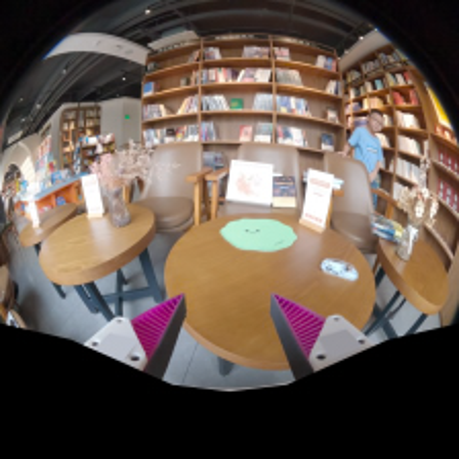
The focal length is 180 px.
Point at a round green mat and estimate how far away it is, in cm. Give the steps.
Pixel: (259, 234)
Edge pixels: (222, 235), (296, 235)
Size in pixels = 296 - 222 = 74 px
Physical size ≈ 25.1 cm
Depth = focal length * physical size / size in pixels = 180 * 25.1 / 74 = 61.1 cm
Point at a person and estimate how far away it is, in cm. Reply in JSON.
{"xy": [367, 148], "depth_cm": 119.5}
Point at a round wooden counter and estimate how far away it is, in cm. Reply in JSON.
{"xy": [246, 298], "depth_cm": 35.5}
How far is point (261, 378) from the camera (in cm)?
55.2
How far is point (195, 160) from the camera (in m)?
1.253
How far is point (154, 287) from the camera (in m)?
0.838
